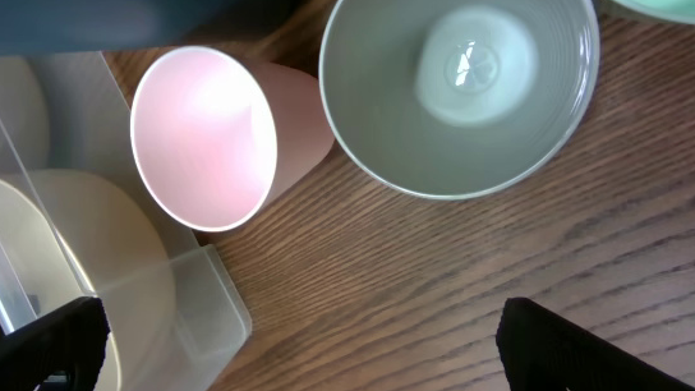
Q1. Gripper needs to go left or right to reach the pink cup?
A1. left

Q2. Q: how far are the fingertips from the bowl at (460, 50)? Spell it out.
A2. fifteen centimetres

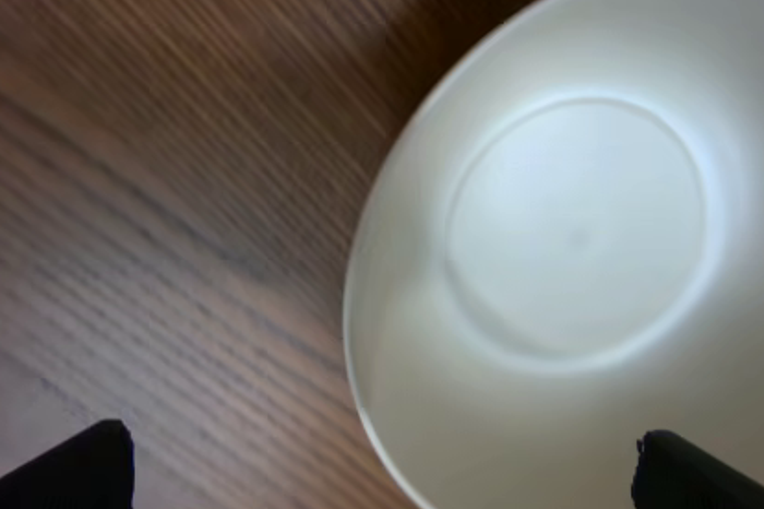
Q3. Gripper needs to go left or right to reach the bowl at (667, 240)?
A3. right

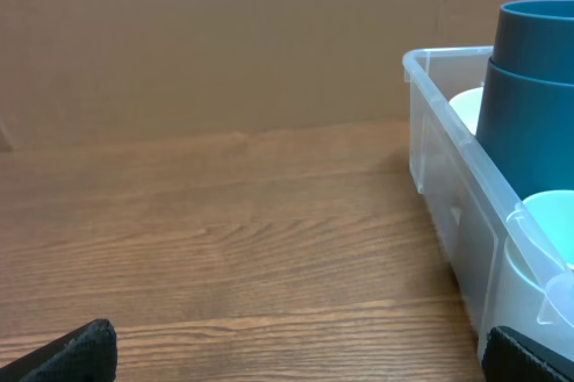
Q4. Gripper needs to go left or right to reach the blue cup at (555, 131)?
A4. right

